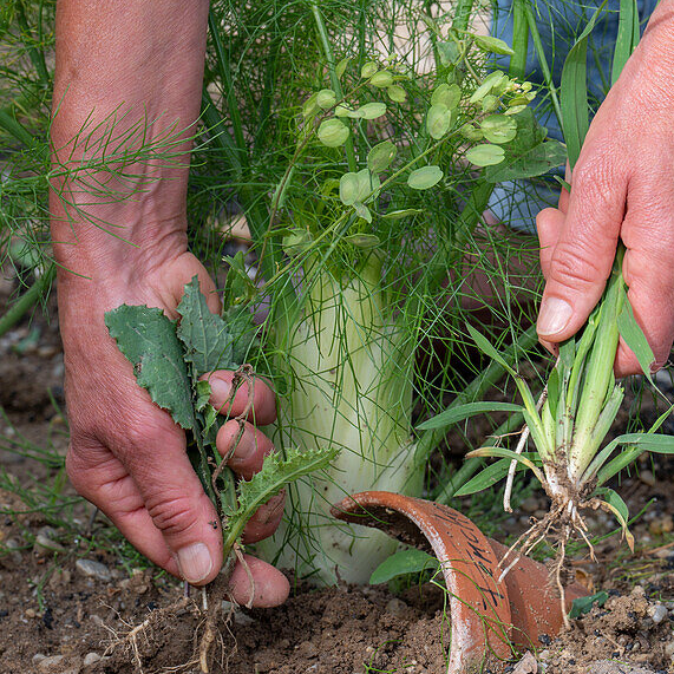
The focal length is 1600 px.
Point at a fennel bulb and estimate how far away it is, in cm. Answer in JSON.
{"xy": [344, 416], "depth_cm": 73.8}
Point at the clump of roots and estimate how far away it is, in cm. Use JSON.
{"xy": [558, 521], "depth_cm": 64.3}
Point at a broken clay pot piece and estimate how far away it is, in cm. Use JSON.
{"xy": [470, 577], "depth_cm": 63.5}
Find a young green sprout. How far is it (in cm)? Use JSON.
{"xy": [584, 368], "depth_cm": 65.8}
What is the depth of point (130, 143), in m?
0.680
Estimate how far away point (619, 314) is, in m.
0.639
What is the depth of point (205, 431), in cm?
66.8
